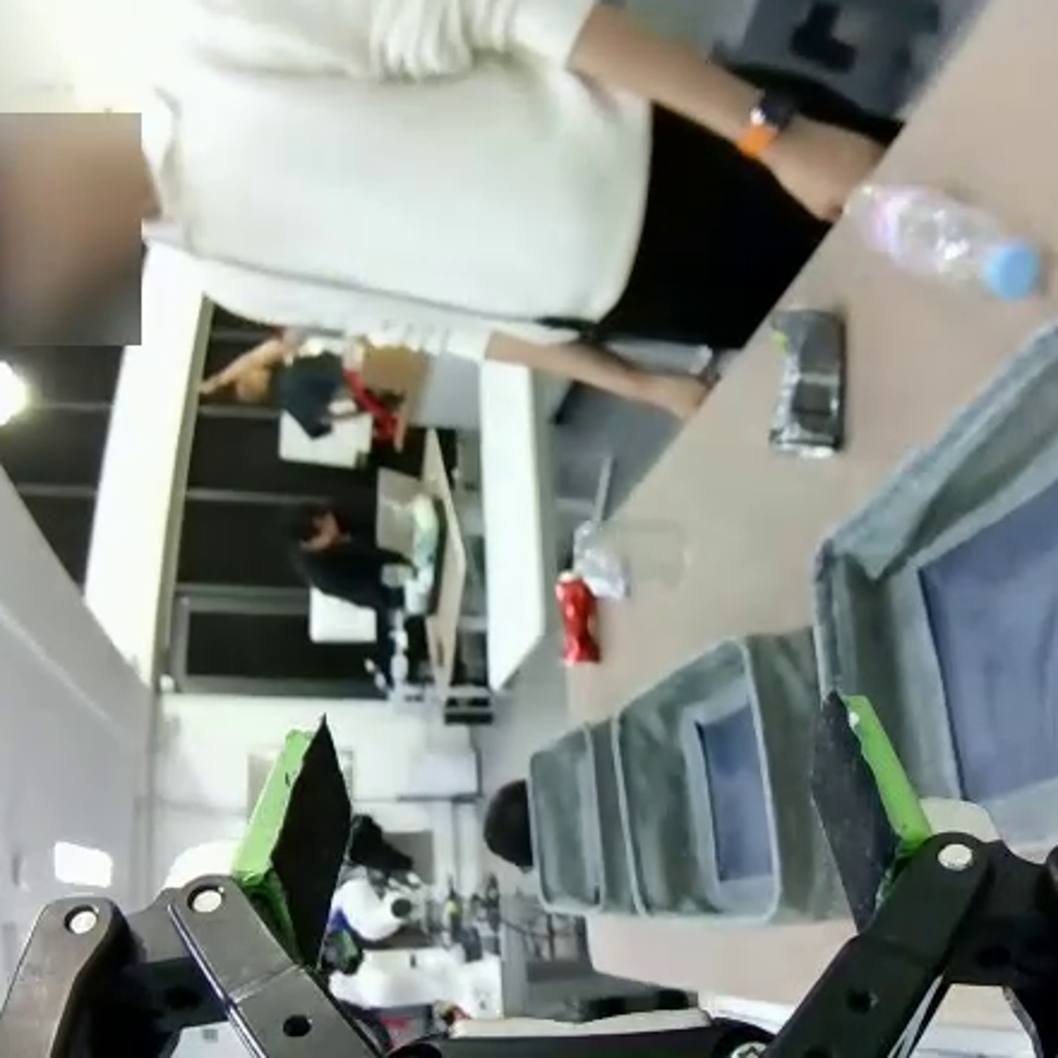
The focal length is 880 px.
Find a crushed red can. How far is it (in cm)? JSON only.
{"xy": [579, 603], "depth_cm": 119.7}
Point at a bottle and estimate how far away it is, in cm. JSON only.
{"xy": [946, 241], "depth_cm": 48.1}
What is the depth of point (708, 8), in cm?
190.1
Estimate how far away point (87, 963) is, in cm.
7.8
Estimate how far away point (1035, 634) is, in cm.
43.5
